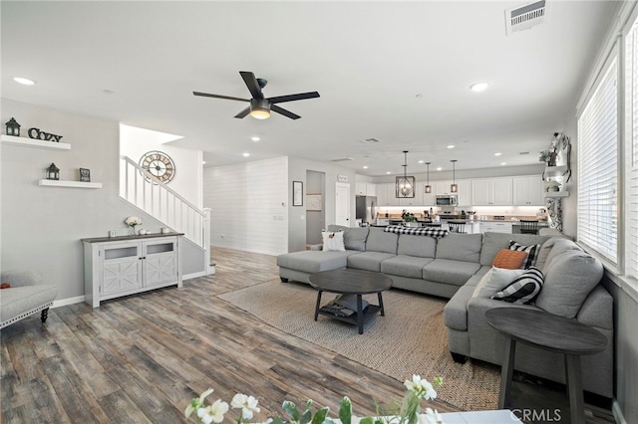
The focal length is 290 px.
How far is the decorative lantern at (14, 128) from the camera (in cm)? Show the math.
Edge pixels: (13, 117), (13, 136)
Actual size ~ 23.2 cm
Size in pixels = 136 - 117 = 19 px
Depth = focal length * actual size / size in pixels = 290 * 23.2 / 19 = 354.1 cm
